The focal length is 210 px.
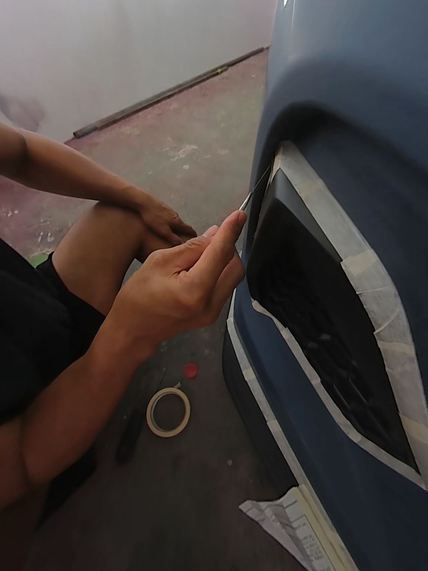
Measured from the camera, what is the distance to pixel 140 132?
1363mm

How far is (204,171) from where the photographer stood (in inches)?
42.72

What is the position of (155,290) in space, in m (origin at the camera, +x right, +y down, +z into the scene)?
(-0.047, 0.005, 0.167)

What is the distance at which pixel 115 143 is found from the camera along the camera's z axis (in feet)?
4.166

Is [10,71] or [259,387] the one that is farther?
[10,71]

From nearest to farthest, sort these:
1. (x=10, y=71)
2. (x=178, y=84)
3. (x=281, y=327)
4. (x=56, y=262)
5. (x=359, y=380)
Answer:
(x=359, y=380), (x=281, y=327), (x=56, y=262), (x=10, y=71), (x=178, y=84)

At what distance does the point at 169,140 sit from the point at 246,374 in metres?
1.421

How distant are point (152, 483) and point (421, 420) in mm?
550

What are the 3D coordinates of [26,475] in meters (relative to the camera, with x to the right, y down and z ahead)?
(-0.184, 0.188, 0.203)

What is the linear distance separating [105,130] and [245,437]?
1.767 m

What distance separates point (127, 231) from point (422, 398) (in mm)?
481

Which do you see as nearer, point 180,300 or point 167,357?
point 180,300

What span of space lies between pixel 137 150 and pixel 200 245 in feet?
4.421

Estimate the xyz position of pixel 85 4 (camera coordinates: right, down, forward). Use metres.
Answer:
(-0.671, -1.463, 1.162)

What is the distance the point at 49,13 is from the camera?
106.1cm

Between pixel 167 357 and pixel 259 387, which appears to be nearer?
pixel 259 387

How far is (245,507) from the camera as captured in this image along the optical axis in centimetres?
32.8

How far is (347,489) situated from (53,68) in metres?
1.928

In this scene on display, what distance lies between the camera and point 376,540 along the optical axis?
0.204 metres

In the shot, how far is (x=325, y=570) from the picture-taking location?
0.751 ft

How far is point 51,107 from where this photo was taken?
3.893 ft

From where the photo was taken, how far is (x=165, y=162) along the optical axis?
1134 millimetres

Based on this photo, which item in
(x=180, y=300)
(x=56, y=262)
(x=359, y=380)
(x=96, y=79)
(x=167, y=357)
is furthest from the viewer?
(x=96, y=79)
